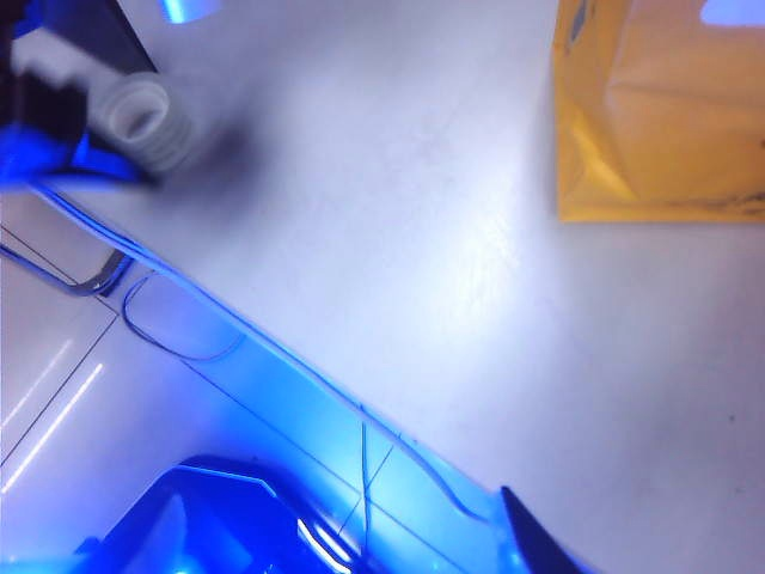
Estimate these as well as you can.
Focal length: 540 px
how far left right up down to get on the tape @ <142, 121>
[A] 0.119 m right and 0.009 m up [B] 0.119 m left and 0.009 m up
B
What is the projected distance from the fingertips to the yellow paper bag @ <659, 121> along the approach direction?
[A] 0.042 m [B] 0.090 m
B
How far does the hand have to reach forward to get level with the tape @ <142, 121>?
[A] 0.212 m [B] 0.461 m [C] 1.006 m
A
